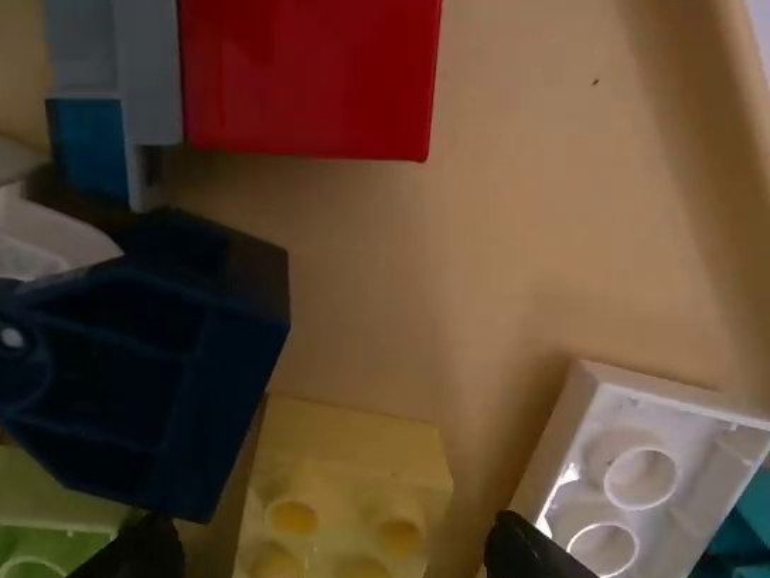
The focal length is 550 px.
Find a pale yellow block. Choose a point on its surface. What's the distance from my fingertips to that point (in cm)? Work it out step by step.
Where the fingertips would meet: at (332, 543), depth ≈ 9.5 cm
Pale yellow block: at (338, 523), depth ≈ 9.0 cm
Forward = object depth - fingertip depth = 9.0 - 9.5 = -0.5 cm
Right of the fingertips ≈ 0.1 cm
Down from the fingertips ≈ -0.5 cm
Total distance = √(forward² + right² + down²) = √((-0.5)² + 0.1² + (-0.5)²) = 0.7 cm
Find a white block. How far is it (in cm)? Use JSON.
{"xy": [615, 493], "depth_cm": 9.9}
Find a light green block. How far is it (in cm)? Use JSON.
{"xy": [21, 541], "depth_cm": 8.6}
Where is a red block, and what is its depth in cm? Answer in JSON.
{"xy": [310, 70], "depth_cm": 6.1}
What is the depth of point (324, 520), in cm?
9.0
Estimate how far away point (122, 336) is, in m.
0.06
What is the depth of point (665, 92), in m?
0.08
